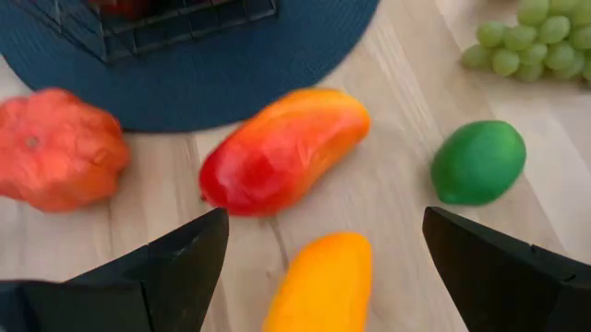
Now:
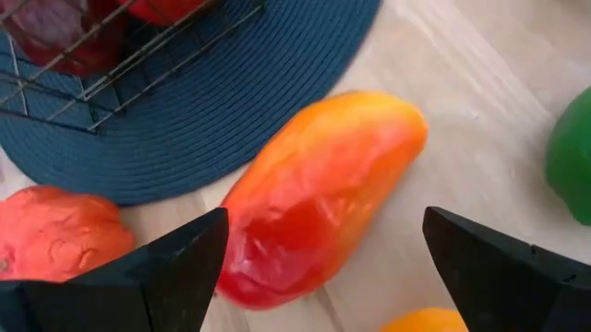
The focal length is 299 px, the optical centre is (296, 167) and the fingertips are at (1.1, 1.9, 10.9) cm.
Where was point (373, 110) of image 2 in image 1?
[342, 104]
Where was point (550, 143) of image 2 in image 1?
[438, 155]
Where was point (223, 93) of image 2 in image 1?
[231, 65]
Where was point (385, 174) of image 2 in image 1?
[339, 146]
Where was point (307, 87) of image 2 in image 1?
[296, 78]
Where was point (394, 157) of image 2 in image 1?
[347, 136]
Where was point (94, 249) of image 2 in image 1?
[108, 151]
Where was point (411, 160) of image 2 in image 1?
[356, 142]
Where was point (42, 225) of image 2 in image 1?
[72, 119]
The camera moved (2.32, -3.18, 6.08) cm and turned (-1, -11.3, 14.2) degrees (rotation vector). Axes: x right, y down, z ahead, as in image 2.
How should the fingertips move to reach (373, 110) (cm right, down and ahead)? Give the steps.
Match in image 1: (342, 104)
Lens distortion: small
With the camera's turn undone = (342, 104) rotated by (1, 11.3, -14.2) degrees = (386, 78)
Parallax in y = 78 - 110 = -32 px
Pixels from centre = 78 - 167 = -89 px
Depth = (focal length * move down - pixels from centre * move ahead) / parallax = (299 * (-3.18) - (-89) * 6.08) / (-32) = (-950.82 - (-541.12)) / (-32) = -409.7 / (-32) = 12.8 cm
Right of the camera = (x - centre x) * depth / focal length = (373 - 296) * 12.8 / 299 = 3.3 cm
Down from the camera = (y - centre y) * depth / focal length = (110 - 167) * 12.8 / 299 = -2.4 cm
Offset = (right, down, depth) - fingertips = (3.3, -2.4, 12.8) - (1.1, 1.9, 10.9) = (2.2, -4.3, 1.9) cm
Would the fingertips close on that exact spot? no
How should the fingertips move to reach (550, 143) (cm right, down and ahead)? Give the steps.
Match in image 1: (438, 155)
Lens distortion: small
With the camera's turn undone = (438, 155) rotated by (1, 11.3, -14.2) degrees = (509, 101)
Parallax in y = 101 - 143 = -42 px
Pixels from centre = 101 - 167 = -66 px
Depth = (focal length * move down - pixels from centre * move ahead) / parallax = (299 * (-3.18) - (-66) * 6.08) / (-42) = (-950.82 - (-401.28)) / (-42) = -549.54 / (-42) = 13.1 cm
Right of the camera: about 11.3 cm
Down from the camera: about -1.1 cm
Offset = (right, down, depth) - fingertips = (11.3, -1.1, 13.1) - (1.1, 1.9, 10.9) = (10.2, -3.0, 2.2) cm
Would the fingertips close on that exact spot? no
